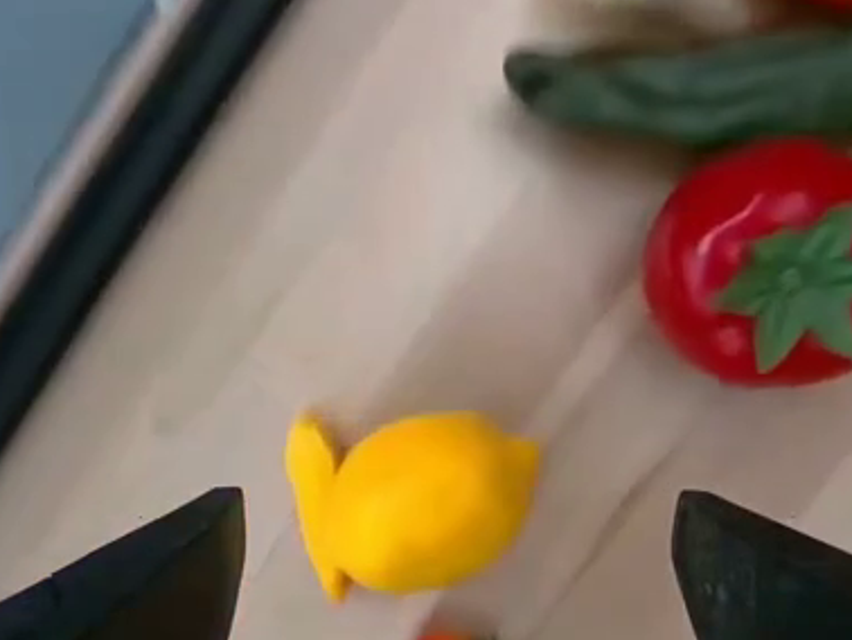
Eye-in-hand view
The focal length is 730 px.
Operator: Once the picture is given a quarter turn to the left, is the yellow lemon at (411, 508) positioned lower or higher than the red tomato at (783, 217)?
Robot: lower
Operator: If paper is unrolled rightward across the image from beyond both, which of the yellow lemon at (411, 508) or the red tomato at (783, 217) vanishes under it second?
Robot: the red tomato
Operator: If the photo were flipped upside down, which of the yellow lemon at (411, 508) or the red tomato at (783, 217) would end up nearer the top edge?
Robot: the yellow lemon
